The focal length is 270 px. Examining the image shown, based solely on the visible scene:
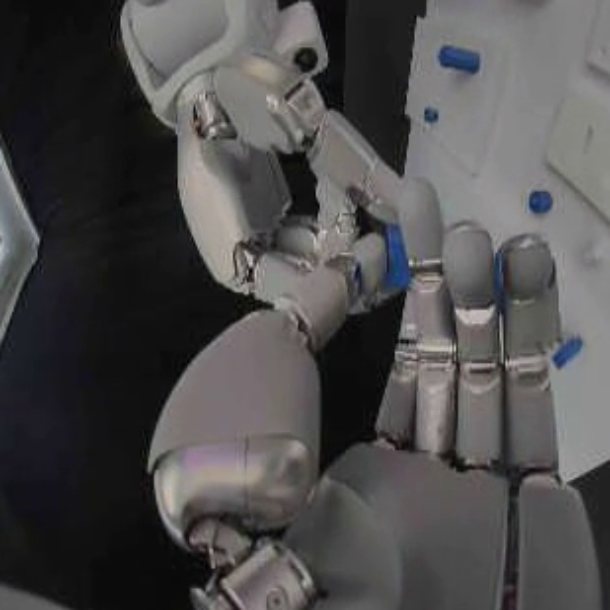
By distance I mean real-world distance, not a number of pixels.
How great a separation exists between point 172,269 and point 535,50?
1089 millimetres

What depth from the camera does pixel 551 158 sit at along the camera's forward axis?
124 mm

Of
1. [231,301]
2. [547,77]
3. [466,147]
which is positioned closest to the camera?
[547,77]

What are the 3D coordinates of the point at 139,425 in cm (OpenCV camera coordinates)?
(-46.7, 26.1, 65.5)

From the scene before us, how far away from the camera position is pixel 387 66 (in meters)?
0.36

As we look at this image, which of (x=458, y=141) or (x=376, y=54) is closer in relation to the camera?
(x=458, y=141)

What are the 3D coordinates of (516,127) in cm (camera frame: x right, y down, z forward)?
(16.8, -11.9, 15.4)

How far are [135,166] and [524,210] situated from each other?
64.03 inches

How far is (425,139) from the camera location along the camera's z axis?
295 mm

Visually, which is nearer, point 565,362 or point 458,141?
point 565,362

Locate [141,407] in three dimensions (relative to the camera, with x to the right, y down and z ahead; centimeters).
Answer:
(-47.3, 22.9, 68.4)

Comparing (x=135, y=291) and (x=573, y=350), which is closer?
(x=573, y=350)

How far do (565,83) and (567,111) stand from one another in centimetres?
1.9

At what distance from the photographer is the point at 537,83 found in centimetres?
12.0

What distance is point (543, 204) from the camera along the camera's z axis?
13.8 cm

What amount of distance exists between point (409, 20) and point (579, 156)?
29.2 cm

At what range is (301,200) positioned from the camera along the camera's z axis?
1125 millimetres

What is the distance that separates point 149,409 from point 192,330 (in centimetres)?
23.2

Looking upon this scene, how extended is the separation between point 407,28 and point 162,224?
1.16 m

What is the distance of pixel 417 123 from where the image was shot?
286 mm

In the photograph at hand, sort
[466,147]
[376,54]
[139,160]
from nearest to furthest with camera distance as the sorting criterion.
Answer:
[466,147] → [376,54] → [139,160]

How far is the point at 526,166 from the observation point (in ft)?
0.51

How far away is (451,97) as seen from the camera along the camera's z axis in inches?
8.37
